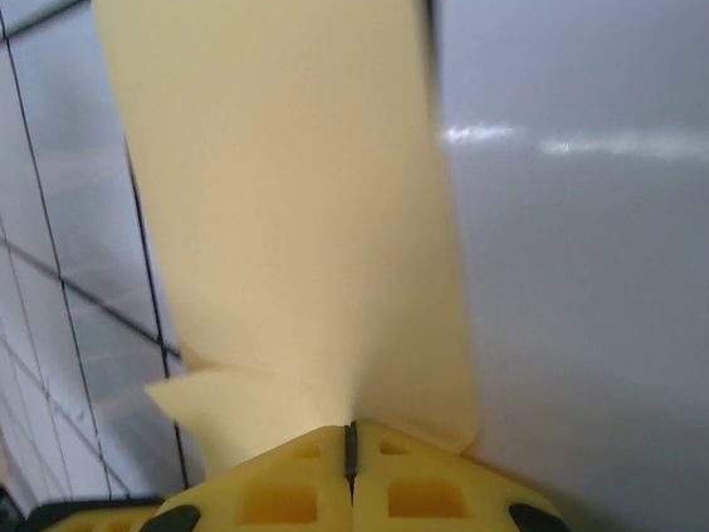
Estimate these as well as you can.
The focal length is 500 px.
Q: What is the distance between the surface at (115, 408) and the paper at pixel (279, 201), measured point to point?
A: 6.5 in
Q: What is the distance between the surface at (267, 478) and the surface at (83, 512), measured point to point?
A: 4.6 in
Q: What is the distance between the surface at (228, 381) and the surface at (159, 259), measured point to point?
A: 1.6 in
Q: What is the distance between the surface at (380, 59) and the surface at (317, 247), measured point to point?
A: 1.3 in
Q: Pick the nearer of the surface at (267, 478) and the paper at pixel (279, 201).
A: the surface at (267, 478)
Q: Need depth of the surface at (83, 512) from the camera.
A: 5.9 in
